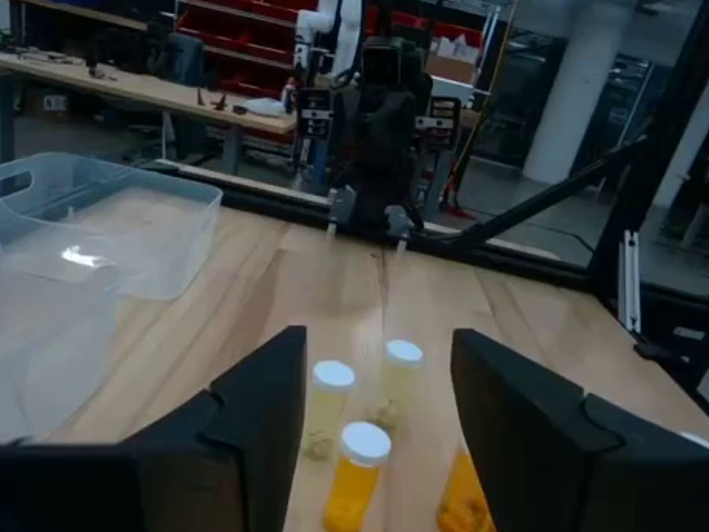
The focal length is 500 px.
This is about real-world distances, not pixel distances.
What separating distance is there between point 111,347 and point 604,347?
1.780ft

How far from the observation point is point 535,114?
4866mm

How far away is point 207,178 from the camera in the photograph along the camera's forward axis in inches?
32.39

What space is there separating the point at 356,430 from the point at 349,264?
400mm

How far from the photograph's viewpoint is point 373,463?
25.8 centimetres

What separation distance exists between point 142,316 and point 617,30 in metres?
5.34

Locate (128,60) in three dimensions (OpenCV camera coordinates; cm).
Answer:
(-138.5, -125.6, 300.5)

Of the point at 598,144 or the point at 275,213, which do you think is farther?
the point at 598,144

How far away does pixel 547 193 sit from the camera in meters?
0.73

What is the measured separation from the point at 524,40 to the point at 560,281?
4.59 meters

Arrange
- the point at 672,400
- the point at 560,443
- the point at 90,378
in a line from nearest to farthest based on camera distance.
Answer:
the point at 560,443, the point at 90,378, the point at 672,400

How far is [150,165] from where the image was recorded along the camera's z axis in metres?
0.82

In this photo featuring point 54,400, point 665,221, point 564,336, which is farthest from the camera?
point 665,221

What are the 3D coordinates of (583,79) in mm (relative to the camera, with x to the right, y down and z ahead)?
(2132, -1739, 4689)

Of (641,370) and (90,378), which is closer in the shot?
(90,378)

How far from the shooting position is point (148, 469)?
1.47 inches

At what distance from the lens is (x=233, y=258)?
0.59 meters

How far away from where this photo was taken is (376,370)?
0.44m

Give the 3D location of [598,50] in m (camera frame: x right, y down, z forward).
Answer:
(2.244, -1.984, 4.621)

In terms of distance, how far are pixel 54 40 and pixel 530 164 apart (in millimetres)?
4376

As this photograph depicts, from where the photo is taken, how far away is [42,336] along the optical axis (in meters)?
0.27

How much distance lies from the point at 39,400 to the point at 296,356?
0.26m

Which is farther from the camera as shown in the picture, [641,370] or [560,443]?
[641,370]
